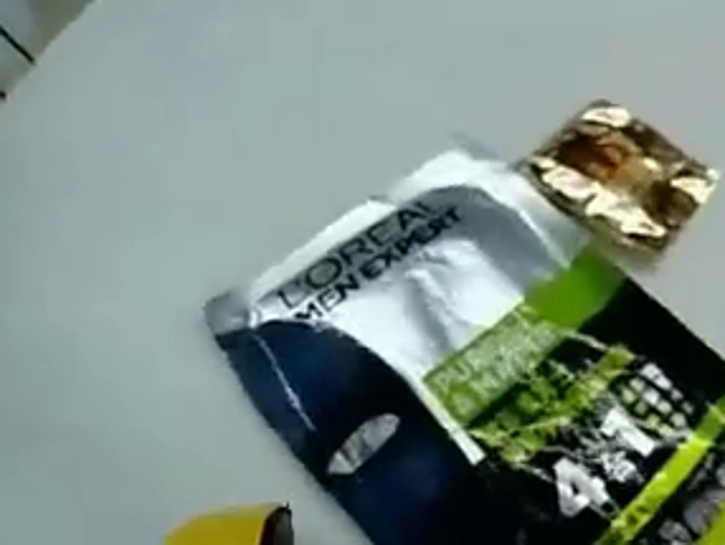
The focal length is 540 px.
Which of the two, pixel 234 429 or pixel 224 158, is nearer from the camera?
pixel 234 429

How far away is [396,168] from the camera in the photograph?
0.652 ft

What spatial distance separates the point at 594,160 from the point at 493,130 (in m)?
0.042

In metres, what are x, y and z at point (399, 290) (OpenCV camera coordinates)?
(0.012, 0.006, 0.170)

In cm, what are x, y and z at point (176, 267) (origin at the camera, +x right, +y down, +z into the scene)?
(-7.1, -0.2, 19.1)

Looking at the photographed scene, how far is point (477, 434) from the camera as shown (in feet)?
0.459

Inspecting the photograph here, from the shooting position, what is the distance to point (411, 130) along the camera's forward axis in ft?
0.685

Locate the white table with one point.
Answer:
[176, 89]

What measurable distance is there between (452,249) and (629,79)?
12.6cm

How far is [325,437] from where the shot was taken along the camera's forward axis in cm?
14.8

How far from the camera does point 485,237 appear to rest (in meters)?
0.176

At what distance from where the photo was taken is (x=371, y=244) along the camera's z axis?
18.0cm

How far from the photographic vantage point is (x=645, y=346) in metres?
0.144

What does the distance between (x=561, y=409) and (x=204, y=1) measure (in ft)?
0.999

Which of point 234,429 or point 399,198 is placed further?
point 399,198

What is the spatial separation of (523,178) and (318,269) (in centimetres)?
8.1

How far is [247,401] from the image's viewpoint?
16.1 cm
